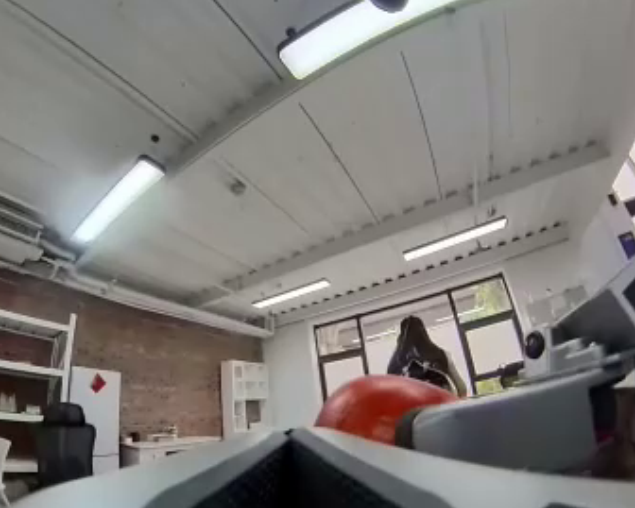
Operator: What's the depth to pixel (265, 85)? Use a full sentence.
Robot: From the lens, pixel (265, 85) is about 1.64m away.
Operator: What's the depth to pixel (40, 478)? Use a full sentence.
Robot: From the lens, pixel (40, 478) is about 1.04m away.
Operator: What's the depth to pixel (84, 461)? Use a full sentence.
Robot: From the lens, pixel (84, 461) is about 1.35m away.
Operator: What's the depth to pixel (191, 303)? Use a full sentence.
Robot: From the lens, pixel (191, 303) is about 4.07m away.
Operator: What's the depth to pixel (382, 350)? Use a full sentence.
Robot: From the lens, pixel (382, 350) is about 4.75m away.
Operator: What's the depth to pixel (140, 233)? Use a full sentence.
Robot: From the lens, pixel (140, 233) is about 2.60m away.
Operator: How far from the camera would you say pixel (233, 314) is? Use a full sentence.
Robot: Pixel (233, 314) sits 4.80m from the camera.
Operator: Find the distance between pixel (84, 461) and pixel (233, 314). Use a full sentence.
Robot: The vector from pixel (84, 461) to pixel (233, 314) has a length of 3.49m.
